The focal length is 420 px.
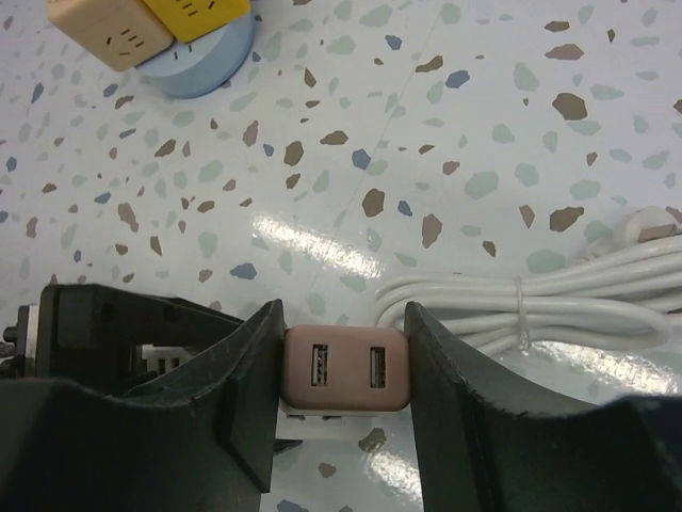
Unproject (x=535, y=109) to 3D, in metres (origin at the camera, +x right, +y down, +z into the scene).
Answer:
(0.113, -0.093, 0.253)

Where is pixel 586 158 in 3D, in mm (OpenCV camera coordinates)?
(136, -59, 238)

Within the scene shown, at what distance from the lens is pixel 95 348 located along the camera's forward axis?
0.143 metres

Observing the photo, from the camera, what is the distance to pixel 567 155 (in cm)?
24.1

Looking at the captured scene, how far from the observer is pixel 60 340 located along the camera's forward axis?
0.459 ft

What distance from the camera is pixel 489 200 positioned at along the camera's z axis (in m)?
0.247

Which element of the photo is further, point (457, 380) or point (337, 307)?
point (337, 307)

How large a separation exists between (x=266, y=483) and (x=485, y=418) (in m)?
0.075

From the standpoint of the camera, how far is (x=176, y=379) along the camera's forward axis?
8.2 centimetres

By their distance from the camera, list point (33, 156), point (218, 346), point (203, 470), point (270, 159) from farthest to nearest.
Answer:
point (33, 156), point (270, 159), point (218, 346), point (203, 470)

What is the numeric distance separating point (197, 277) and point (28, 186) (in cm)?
20.4

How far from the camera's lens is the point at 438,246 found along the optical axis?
0.815ft

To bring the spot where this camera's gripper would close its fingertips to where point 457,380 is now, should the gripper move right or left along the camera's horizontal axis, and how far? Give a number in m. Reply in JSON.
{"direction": "right", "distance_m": 0.022}

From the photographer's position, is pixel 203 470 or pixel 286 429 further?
pixel 286 429

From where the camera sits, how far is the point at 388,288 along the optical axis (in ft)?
0.804

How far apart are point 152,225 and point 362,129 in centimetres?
17.0

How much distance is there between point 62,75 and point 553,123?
424mm

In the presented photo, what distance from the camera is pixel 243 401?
0.087m

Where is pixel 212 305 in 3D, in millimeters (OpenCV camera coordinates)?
(-91, 29, 280)

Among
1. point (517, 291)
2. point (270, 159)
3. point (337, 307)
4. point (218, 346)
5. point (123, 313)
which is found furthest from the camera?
point (270, 159)

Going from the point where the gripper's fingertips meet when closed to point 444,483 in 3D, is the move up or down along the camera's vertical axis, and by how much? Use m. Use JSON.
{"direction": "down", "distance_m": 0.028}

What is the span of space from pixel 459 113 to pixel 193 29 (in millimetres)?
197

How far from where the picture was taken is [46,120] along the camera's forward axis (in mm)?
377

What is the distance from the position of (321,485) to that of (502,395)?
0.196 meters

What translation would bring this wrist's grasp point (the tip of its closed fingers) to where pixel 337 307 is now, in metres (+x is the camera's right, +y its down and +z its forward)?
(-0.006, 0.010, 0.107)

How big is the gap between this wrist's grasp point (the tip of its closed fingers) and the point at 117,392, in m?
0.098
